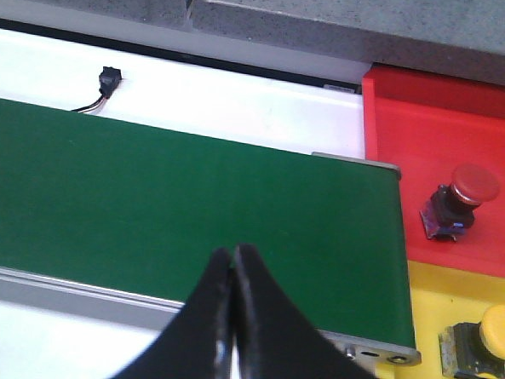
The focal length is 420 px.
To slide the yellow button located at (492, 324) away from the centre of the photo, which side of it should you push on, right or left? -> left
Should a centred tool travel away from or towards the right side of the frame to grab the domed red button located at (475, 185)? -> towards
